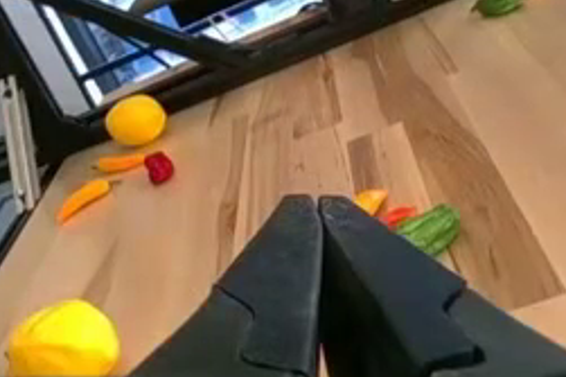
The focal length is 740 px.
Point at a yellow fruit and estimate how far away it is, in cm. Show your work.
Location: (66, 337)
Opposite edges: (10, 339), (118, 339)
Span in the image = 118 - 10 = 108 px
Real span ≈ 5.9 cm
Distance from the camera = focal length × real span / span in the image = 740 × 5.9 / 108 = 40.4 cm
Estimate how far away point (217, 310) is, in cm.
7.1
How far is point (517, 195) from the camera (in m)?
0.406
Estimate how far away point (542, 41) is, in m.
0.564
